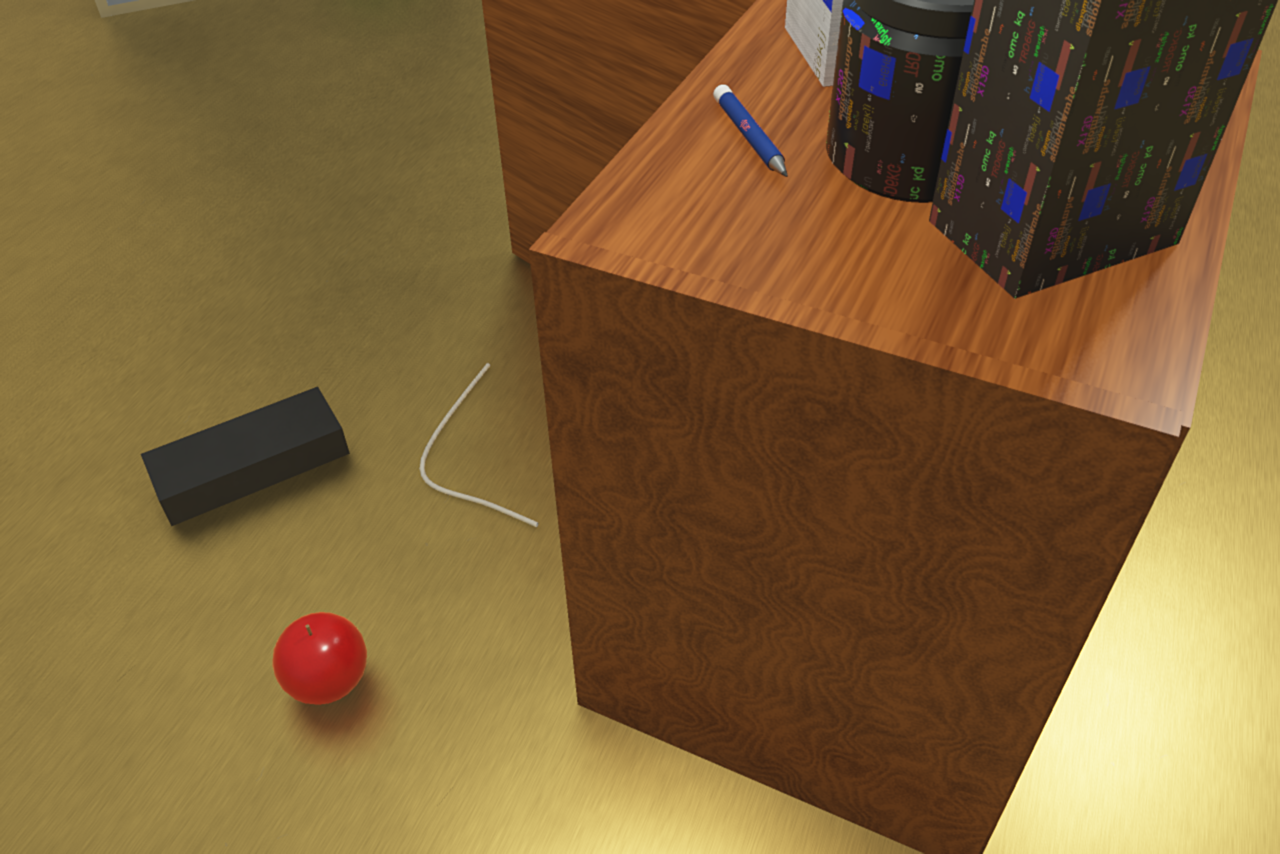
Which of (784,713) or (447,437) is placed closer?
(784,713)

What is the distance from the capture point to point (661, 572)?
639mm

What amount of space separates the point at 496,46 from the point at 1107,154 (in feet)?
2.240

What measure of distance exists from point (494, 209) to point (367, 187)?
0.518 ft

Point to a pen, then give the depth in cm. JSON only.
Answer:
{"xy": [750, 130], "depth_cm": 56.5}

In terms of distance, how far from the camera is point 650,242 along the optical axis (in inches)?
20.24

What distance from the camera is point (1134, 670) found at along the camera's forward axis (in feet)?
2.666

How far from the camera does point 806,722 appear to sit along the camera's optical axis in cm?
67.7

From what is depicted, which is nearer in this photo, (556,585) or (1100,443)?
(1100,443)

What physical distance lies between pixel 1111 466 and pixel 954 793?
292 mm

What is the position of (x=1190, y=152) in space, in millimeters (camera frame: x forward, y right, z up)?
(464, 231, 115)

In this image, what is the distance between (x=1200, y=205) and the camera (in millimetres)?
528

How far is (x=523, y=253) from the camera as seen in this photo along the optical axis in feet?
3.803

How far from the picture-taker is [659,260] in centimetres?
50.4

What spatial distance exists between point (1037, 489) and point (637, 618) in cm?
28.8

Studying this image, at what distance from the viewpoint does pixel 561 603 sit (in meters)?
0.862

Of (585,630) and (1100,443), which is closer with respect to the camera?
(1100,443)

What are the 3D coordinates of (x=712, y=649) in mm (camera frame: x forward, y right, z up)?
(669, 44, -135)
